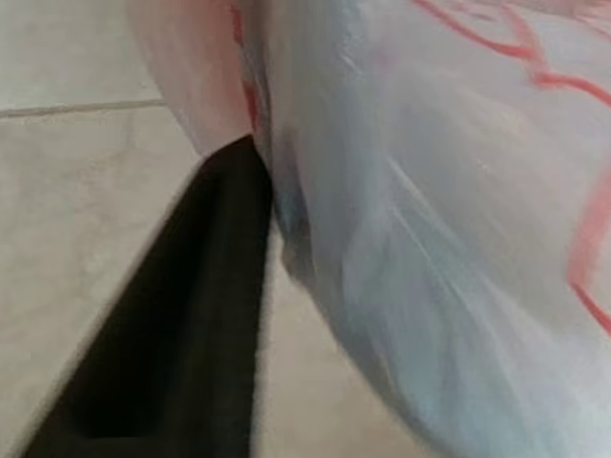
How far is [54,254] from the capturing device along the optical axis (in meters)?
0.412

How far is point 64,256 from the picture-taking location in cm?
41.3

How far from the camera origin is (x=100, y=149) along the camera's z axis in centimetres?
39.7

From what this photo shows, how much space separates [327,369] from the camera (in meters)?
0.496

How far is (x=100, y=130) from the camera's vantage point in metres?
0.393

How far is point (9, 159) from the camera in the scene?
38.6cm

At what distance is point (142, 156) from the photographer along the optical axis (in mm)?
404

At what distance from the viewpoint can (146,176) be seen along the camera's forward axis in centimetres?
40.8
